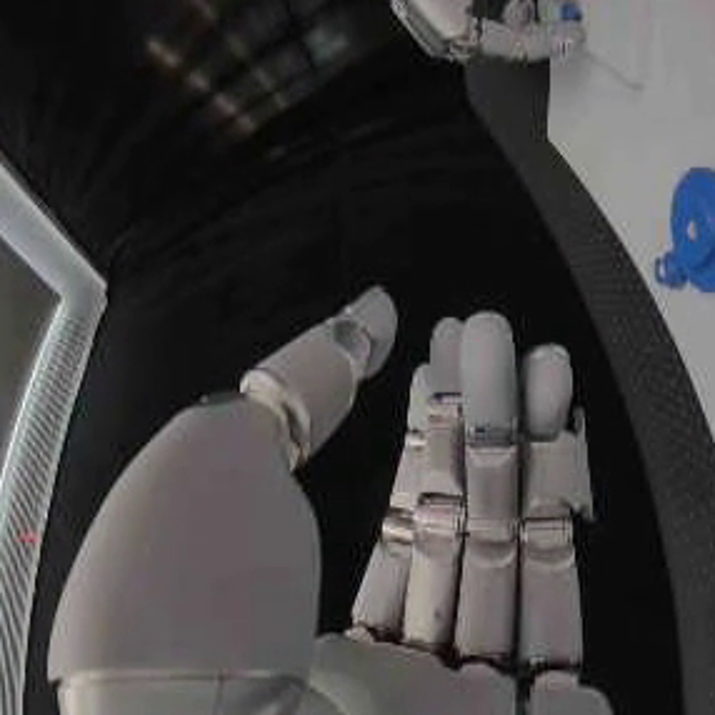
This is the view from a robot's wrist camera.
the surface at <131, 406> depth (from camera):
98.1 cm
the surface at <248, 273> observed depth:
104.8 cm
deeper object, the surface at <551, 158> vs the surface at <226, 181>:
the surface at <226, 181>
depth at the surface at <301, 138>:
125.2 cm
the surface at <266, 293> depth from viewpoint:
98.0 cm
